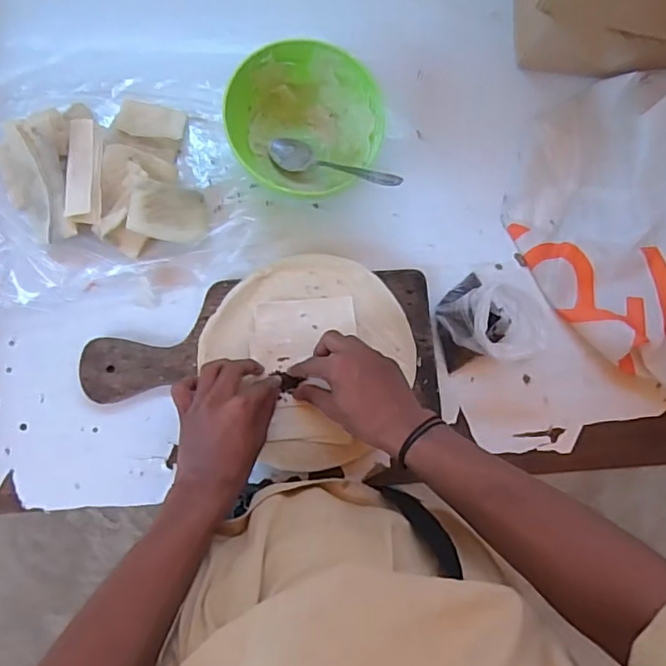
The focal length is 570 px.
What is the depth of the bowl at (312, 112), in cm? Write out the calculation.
Edges: (222, 118), (386, 118)
Actual size ≈ 16.6 cm
Size in the image = 386 - 222 = 164 px
Distance from the camera = focal length * actual size / size in the image = 570 * 16.6 / 164 = 57.7 cm
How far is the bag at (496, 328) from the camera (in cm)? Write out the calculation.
Edges: (435, 322), (543, 322)
Actual size ≈ 11.0 cm
Size in the image = 543 - 435 = 108 px
Distance from the camera = focal length * actual size / size in the image = 570 * 11.0 / 108 = 58.1 cm
